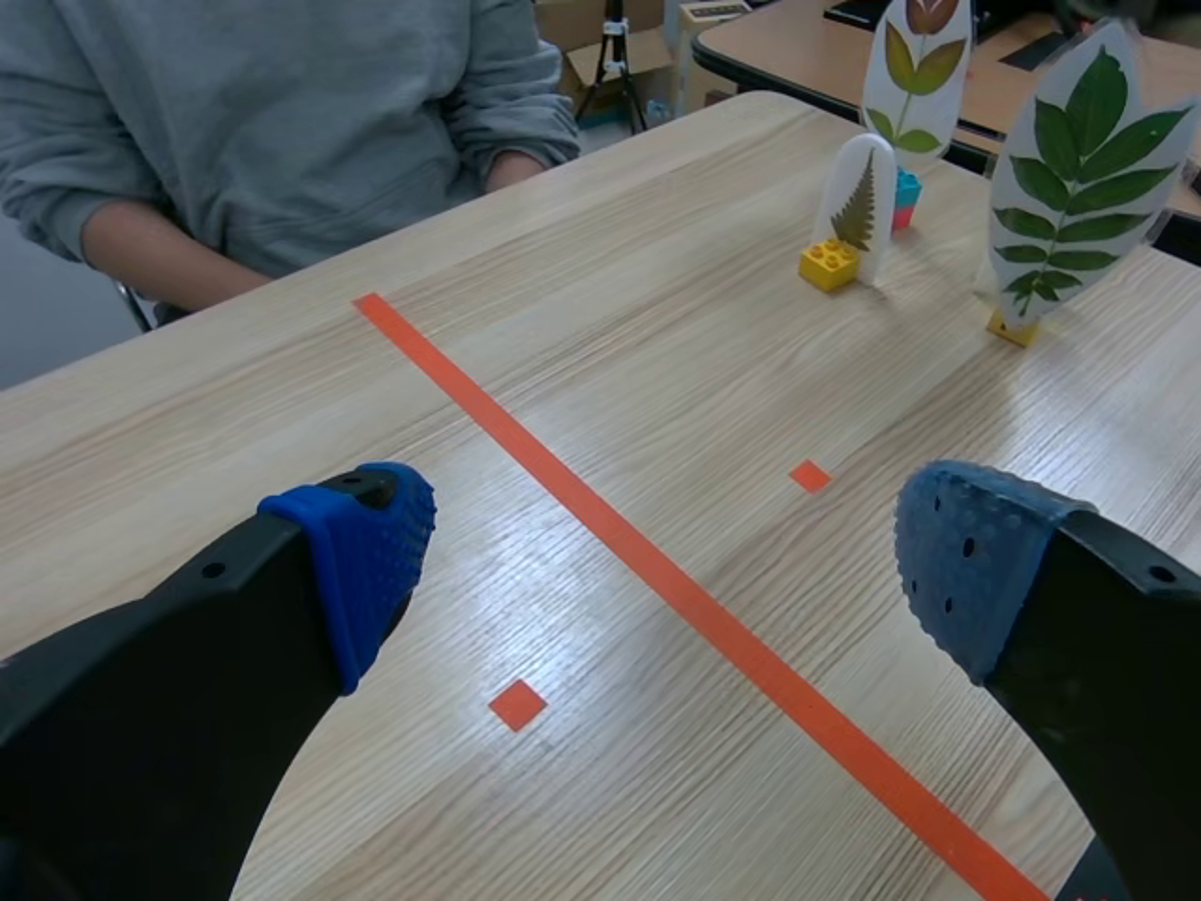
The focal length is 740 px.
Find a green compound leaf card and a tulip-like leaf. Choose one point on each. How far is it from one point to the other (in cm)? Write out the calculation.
Green compound leaf card: at (1079, 160), depth: about 42.2 cm
Tulip-like leaf: at (924, 76), depth: about 53.4 cm
Gap across the image: about 11.7 cm
Depth gap = 53.4 - 42.2 = 11.2 cm
Distance = sqrt(gap across the image^2 + depth gap^2) = sqrt(11.7^2 + 11.2^2) = 16.2 cm
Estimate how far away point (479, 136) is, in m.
0.806
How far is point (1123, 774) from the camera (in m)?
0.082
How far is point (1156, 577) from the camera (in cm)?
7.9
